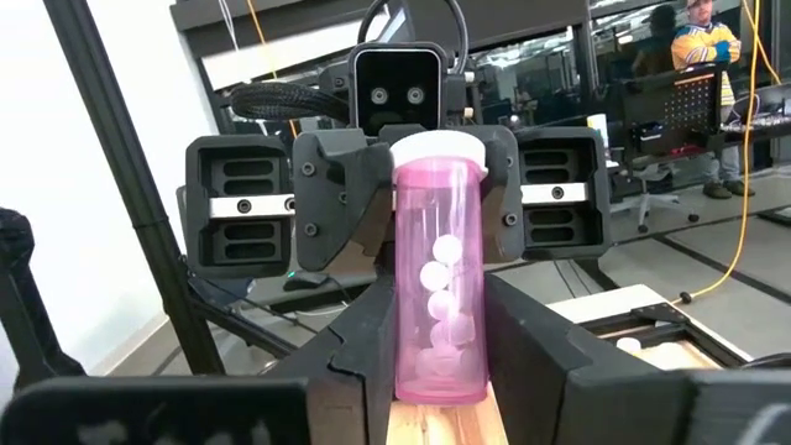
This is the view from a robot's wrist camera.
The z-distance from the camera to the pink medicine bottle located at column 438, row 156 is 10.0 cm.
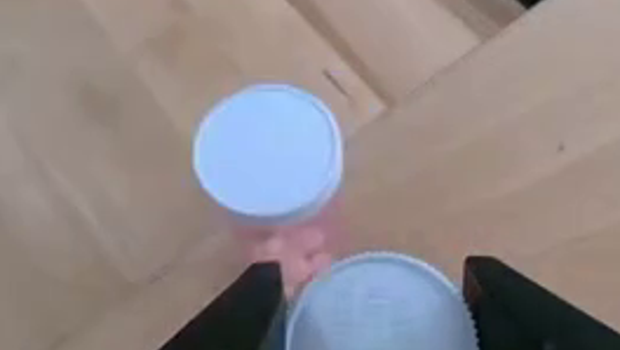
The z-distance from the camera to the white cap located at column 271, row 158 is 13.3 cm.
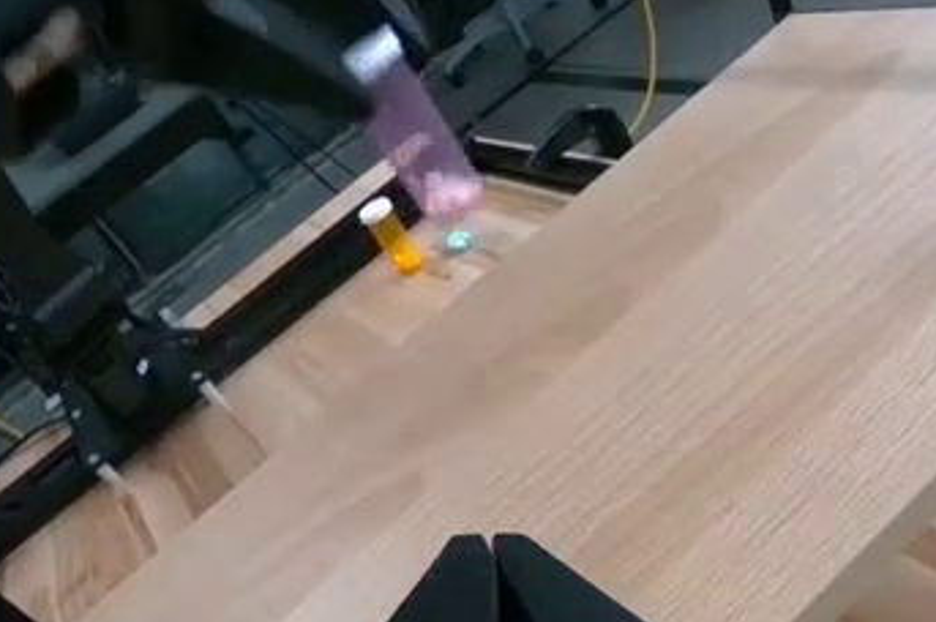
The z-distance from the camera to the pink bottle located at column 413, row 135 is 29.2 cm.
